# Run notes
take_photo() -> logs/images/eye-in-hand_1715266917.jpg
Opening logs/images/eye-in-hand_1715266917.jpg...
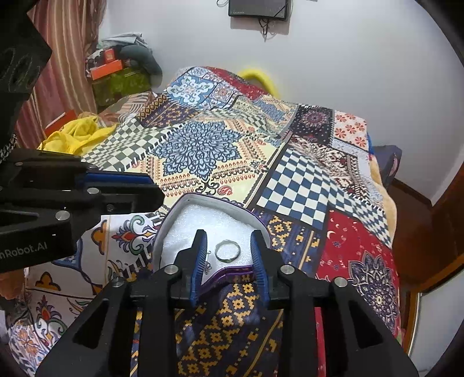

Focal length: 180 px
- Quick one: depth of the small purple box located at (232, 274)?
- 12.8 cm
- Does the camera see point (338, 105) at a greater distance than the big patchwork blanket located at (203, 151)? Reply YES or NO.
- YES
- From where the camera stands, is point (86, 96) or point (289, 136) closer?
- Point (289, 136)
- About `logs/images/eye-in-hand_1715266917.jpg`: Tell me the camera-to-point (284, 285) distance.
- 6.8 cm
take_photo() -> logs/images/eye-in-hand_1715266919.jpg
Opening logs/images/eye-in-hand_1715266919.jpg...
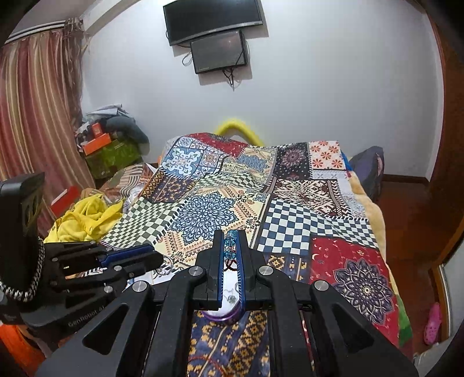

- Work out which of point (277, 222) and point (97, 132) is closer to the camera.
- Point (277, 222)
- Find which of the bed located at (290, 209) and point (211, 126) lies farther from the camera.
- Point (211, 126)
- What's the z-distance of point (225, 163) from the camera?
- 58.8 cm
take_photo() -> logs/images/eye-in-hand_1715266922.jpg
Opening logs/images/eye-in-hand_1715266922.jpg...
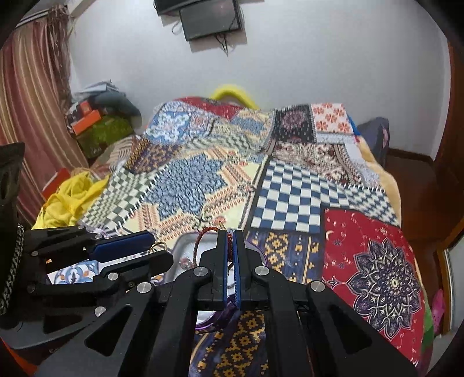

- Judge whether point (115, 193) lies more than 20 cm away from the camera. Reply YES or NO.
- YES
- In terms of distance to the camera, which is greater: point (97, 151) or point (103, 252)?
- Point (97, 151)
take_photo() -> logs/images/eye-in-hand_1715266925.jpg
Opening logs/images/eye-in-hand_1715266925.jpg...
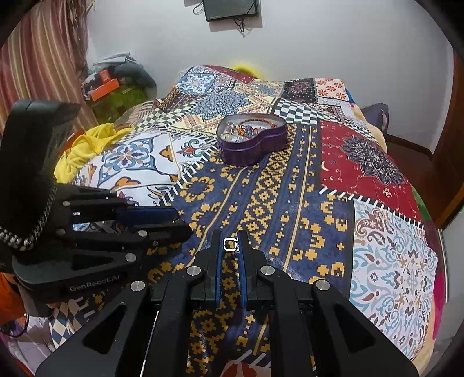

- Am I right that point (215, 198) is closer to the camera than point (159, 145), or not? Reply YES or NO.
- YES
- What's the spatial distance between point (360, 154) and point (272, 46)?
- 131.2 cm
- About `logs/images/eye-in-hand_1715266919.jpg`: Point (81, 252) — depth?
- 12.3 cm
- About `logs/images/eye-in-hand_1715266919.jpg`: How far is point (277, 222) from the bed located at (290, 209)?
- 5.3 cm
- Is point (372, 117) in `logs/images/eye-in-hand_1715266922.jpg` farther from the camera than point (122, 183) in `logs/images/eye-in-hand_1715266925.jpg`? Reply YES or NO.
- YES
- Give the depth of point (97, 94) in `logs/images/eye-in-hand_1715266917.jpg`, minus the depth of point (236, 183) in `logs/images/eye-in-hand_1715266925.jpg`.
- 99.9 cm
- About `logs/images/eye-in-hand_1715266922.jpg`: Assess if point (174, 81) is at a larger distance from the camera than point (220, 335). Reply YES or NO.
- YES
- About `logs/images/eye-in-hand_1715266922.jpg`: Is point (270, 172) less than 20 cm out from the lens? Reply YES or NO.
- NO
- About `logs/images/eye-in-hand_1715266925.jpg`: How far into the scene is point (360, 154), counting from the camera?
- 19.3 cm
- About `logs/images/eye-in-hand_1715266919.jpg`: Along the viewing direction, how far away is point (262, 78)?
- 108.7 cm
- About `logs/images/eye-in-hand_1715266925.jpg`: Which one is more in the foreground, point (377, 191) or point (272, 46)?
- Point (377, 191)
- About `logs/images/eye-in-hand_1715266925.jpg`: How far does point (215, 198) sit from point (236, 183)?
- 2.8 cm
